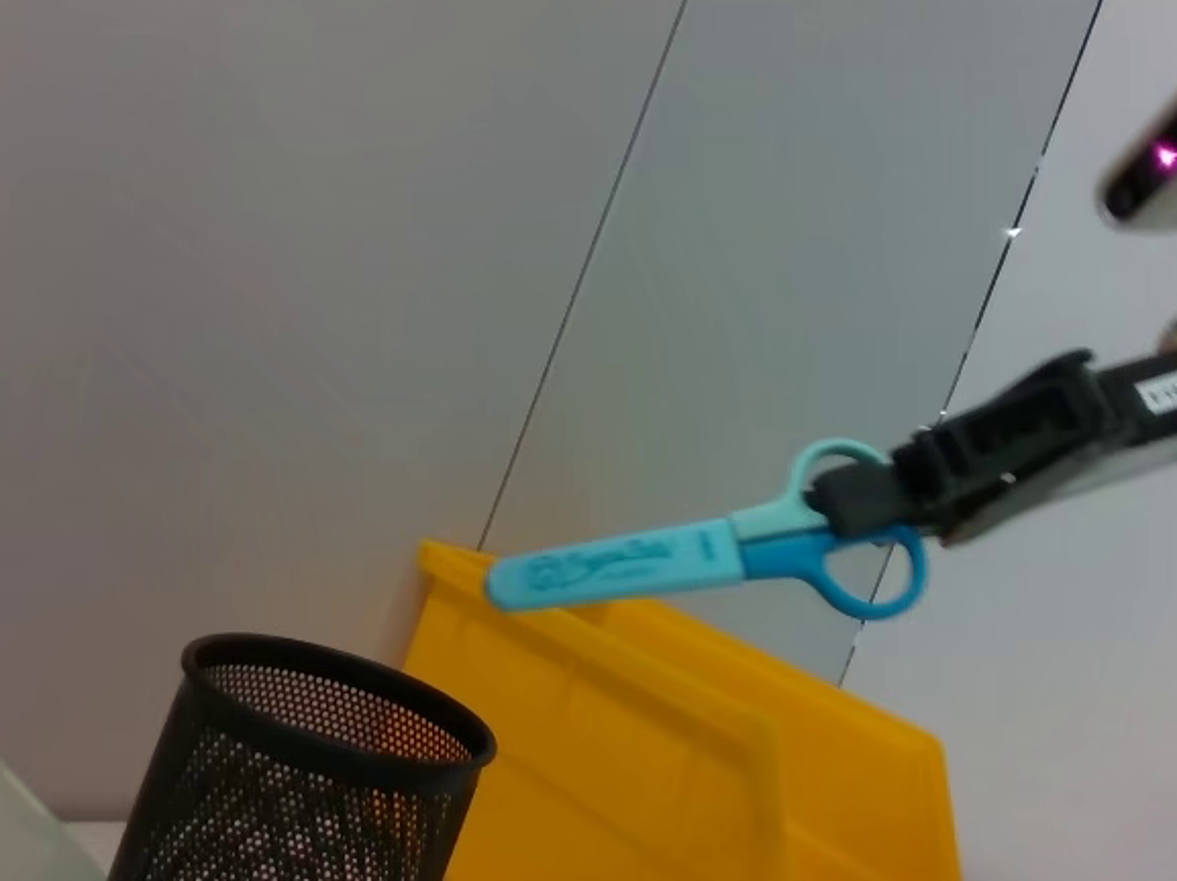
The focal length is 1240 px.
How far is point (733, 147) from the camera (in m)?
0.61
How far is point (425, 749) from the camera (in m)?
0.35
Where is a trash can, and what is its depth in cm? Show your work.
Location: (313, 775)
Edges: (154, 761), (448, 859)
Size in pixels = sqrt((448 - 154)^2 + (859 - 761)^2) = 310 px
Real size: about 7.4 cm
Depth = focal length * real size / size in pixels = 1240 * 7.4 / 310 = 29.6 cm
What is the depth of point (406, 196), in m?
0.47
